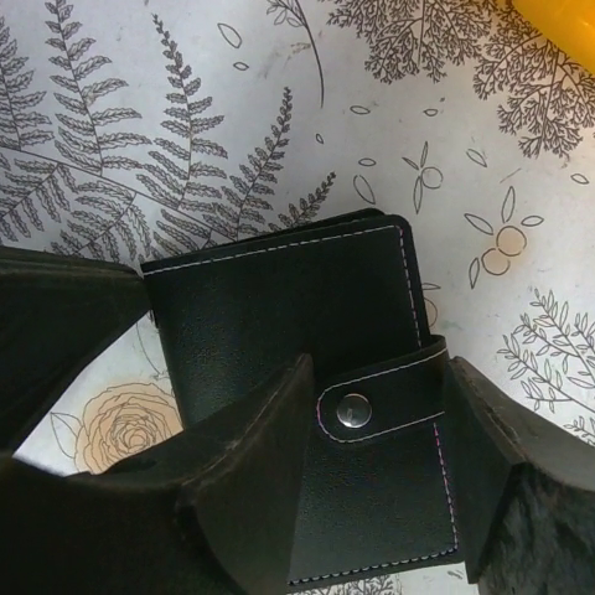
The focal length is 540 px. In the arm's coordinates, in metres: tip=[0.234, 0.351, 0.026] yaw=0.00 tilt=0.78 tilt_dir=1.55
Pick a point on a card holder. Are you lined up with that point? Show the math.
Card holder: at (310, 290)
Spot straight below the gripper: (376, 369)
Offset right in the picture ≈ -0.019 m
Offset up in the picture ≈ 0.021 m
Picture right, in the arm's axes = (cos(yaw), sin(yaw)) = (cos(0.00), sin(0.00)) = (1.000, 0.000)
Picture up, in the arm's axes = (-sin(yaw), cos(yaw)) = (0.000, 1.000)
Move = offset right · picture right + offset up · picture up = -0.019 · (1.000, 0.000) + 0.021 · (0.000, 1.000) = (-0.019, 0.021) m
New position = tip + move = (0.234, 0.351) + (-0.019, 0.021) = (0.215, 0.372) m
Distance to move = √((-0.019)² + 0.021²) = 0.028 m
Lined up (within 0.02 m)? 0.028 ≥ 0.02, so no
